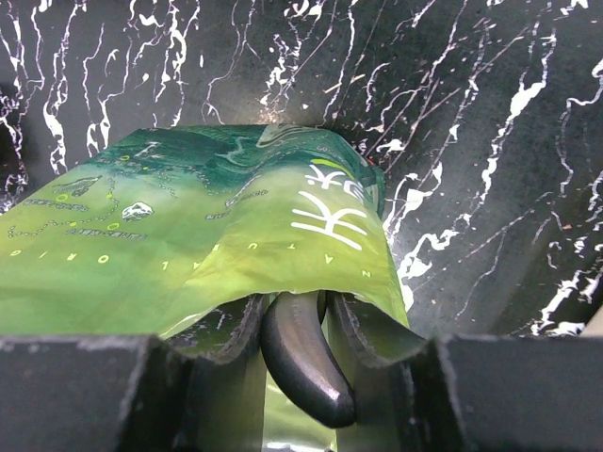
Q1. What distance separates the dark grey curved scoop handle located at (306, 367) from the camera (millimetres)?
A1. It's 90 millimetres away.

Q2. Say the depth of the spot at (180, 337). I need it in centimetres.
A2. Depth: 7.9 centimetres.

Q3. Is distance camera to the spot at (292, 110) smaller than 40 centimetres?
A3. yep

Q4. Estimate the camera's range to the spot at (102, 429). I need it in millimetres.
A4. Approximately 30 millimetres.

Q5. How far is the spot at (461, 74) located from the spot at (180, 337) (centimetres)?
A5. Best guess: 28.8 centimetres.

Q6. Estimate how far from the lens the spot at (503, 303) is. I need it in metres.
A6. Around 0.318 metres.

